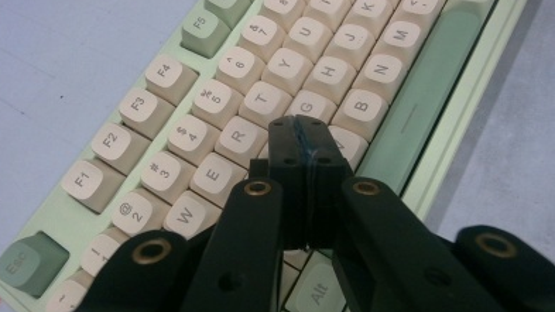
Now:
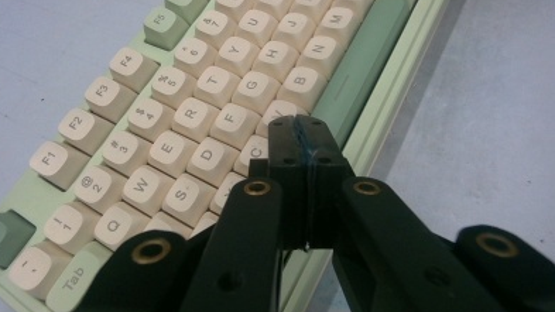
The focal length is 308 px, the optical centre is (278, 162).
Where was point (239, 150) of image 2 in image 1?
hidden
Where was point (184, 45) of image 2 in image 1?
[228, 56]
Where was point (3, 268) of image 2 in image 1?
[36, 297]
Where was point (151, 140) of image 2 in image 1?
[195, 163]
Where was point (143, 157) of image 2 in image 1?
[186, 181]
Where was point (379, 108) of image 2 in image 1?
[447, 141]
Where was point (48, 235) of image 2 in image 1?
[85, 265]
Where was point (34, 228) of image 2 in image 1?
[67, 253]
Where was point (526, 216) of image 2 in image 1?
out of view
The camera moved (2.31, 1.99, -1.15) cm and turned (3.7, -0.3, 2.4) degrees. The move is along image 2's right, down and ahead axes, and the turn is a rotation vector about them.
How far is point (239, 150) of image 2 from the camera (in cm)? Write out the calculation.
Same point in image 1: hidden, so can't triangulate
Depth by eye ≈ 13.2 cm
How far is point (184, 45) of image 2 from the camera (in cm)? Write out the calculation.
Same point in image 1: (228, 56)
Lens distortion: small
Corrected for the turn = (228, 56) rotated by (-3.7, 0.3, -2.4) degrees = (227, 80)
Shift in x = 227 − 184 = 43 px
Pixels from centre = 227 − 278 = -51 px
Depth = (focal length × move right − pixels from centre × move ahead) ÷ shift = (308 × 2.31 − (-51) × (-1.15)) ÷ 43 = (711.48 − 58.65) ÷ 43 = 652.83 ÷ 43 = 15.2 cm
